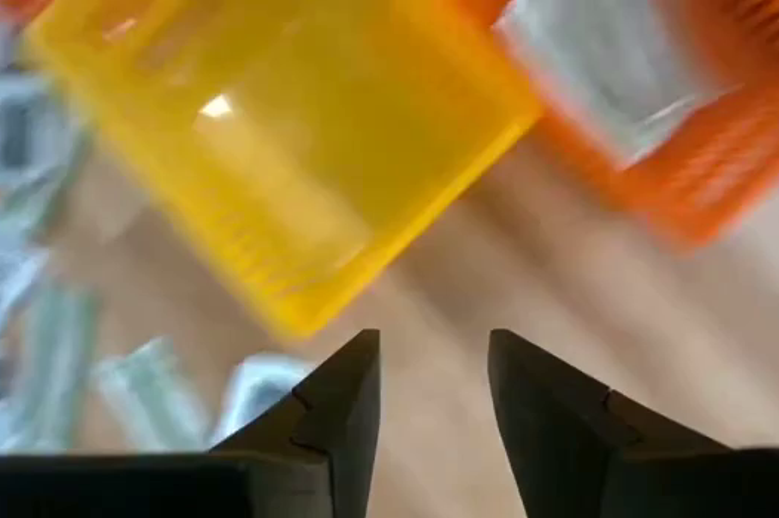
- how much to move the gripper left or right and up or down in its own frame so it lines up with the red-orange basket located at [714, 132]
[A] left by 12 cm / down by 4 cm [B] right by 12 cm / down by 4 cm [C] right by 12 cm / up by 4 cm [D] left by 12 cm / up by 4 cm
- [C]
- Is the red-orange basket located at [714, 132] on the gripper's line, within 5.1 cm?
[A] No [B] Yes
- [A]
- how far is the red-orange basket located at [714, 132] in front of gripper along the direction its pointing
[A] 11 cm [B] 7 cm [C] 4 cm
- [A]
